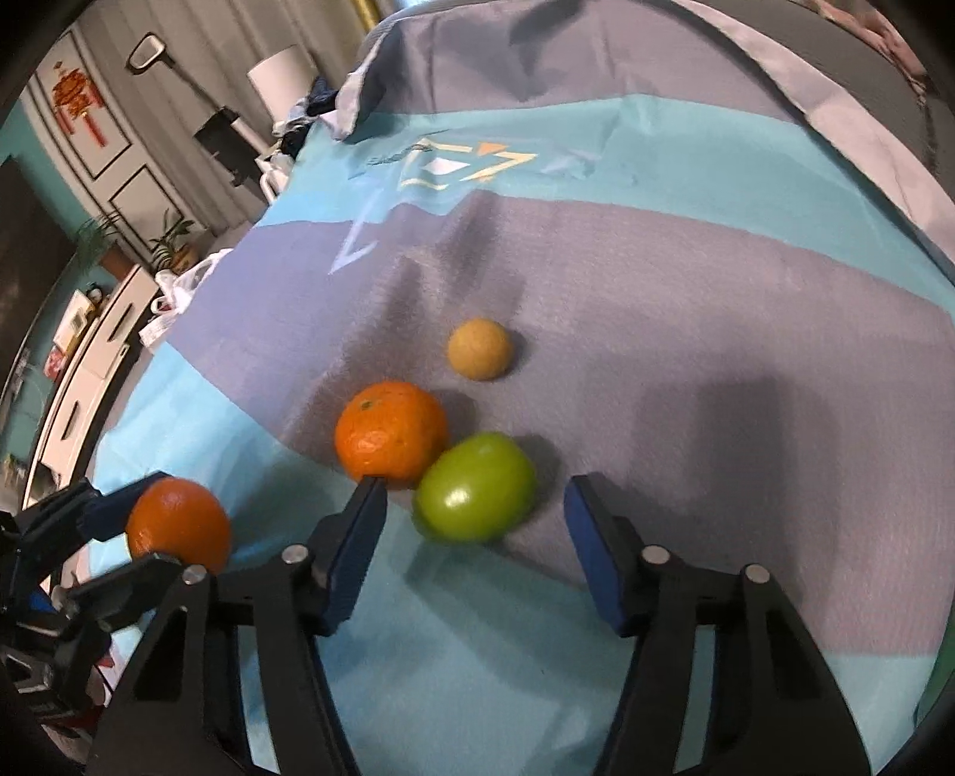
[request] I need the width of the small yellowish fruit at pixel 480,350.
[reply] about 27 mm
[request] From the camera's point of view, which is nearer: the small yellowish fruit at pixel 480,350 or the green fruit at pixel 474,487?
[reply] the green fruit
